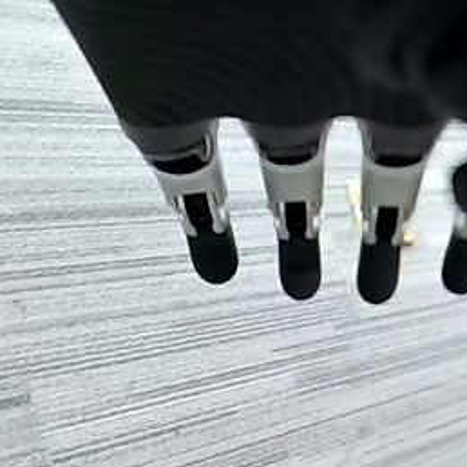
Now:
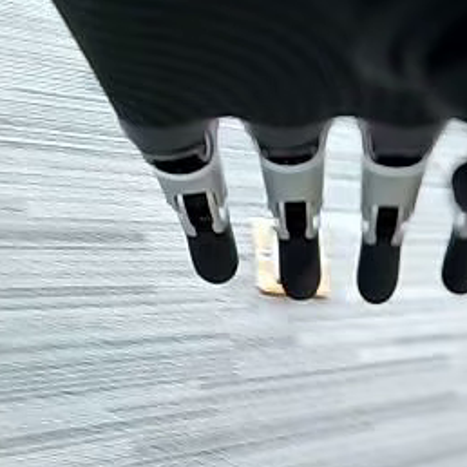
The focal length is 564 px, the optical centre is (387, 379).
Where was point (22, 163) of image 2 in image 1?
hidden
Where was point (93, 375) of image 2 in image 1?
[258, 322]
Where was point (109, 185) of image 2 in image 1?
[240, 163]
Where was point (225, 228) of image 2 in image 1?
on the gripper
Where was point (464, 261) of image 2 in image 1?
on the gripper
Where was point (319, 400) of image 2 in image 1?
[426, 333]
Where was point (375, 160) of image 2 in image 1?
on the gripper
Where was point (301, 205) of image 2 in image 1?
on the gripper
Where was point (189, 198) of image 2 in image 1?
on the gripper
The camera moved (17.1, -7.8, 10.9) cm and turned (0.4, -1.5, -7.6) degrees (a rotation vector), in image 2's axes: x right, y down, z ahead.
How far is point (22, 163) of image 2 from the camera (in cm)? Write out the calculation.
Same point in image 1: hidden, so can't triangulate
Depth ≈ 57.2 cm
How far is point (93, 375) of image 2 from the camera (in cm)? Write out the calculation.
Same point in image 1: (258, 322)
Lens distortion: small
Corrected for the turn = (258, 322) rotated by (-0.4, 1.5, 7.6) degrees = (282, 311)
Shift in x = 282 - 93 = 189 px
Pixels from centre = 282 - 387 = -105 px
Depth = (focal length * move right - pixels from centre * move ahead) / shift = (564 * 17.1 - (-105) * 10.9) / 189 = (9644.4 - (-1144.5)) / 189 = 10788.9 / 189 = 57.1 cm
